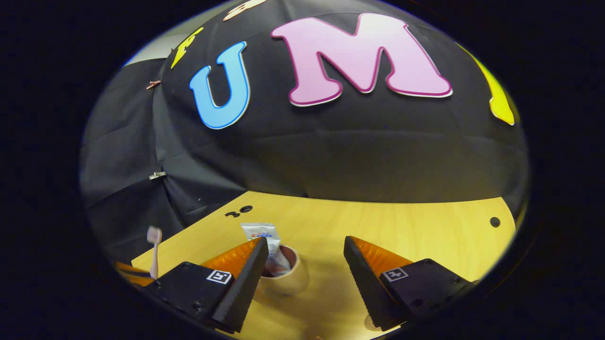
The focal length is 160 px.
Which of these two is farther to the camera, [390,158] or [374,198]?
[374,198]

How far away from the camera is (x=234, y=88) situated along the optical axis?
35.1 centimetres

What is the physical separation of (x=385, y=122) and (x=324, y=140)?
0.513 feet

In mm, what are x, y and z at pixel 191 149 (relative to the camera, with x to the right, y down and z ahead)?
(-561, -143, 608)

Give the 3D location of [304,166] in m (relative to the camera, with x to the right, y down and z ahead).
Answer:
(0.003, -0.025, 0.444)

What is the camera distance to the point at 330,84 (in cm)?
26.5

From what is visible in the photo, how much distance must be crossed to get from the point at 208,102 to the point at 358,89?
0.49 metres

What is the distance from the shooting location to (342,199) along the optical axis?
1.542 ft

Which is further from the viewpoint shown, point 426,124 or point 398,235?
point 398,235

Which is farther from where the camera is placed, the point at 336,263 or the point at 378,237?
the point at 378,237

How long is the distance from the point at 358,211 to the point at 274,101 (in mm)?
408

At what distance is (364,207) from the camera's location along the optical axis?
0.42 metres

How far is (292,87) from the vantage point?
301 millimetres

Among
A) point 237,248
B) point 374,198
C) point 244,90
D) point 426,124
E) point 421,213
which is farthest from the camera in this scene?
point 374,198

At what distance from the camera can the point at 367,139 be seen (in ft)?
1.04

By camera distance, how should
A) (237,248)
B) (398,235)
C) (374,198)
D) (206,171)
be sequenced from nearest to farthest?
(237,248)
(398,235)
(374,198)
(206,171)

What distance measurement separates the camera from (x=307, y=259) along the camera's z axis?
27.5cm

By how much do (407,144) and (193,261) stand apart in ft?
2.13

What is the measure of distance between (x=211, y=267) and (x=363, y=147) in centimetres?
36.4

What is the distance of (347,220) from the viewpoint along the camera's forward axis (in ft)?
1.23

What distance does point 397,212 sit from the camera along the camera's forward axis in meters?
0.35

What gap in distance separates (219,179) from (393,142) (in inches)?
28.87

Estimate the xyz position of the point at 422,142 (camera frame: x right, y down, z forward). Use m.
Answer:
(0.272, -0.083, 0.260)
